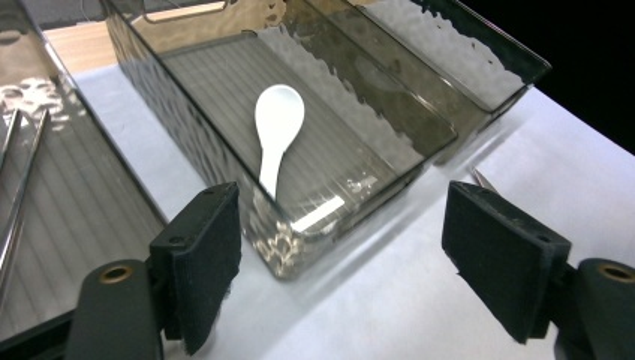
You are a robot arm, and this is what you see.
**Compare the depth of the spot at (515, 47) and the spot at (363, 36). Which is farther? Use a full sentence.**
Comparing the spot at (363, 36) and the spot at (515, 47), the more distant object is the spot at (515, 47).

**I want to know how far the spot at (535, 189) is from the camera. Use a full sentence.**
The estimated depth of the spot at (535, 189) from the camera is 339 mm.

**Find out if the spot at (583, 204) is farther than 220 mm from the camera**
yes

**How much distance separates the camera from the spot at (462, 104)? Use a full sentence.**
Measured from the camera, the spot at (462, 104) is 273 mm away.

